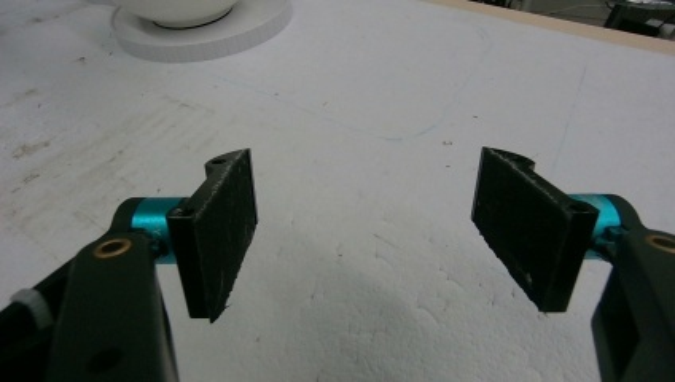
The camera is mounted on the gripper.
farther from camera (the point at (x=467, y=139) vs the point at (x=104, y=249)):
The point at (x=467, y=139).
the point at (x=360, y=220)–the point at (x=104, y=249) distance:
0.122 meters.
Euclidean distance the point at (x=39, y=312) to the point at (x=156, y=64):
0.272 meters.
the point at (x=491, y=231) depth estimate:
0.101 meters.
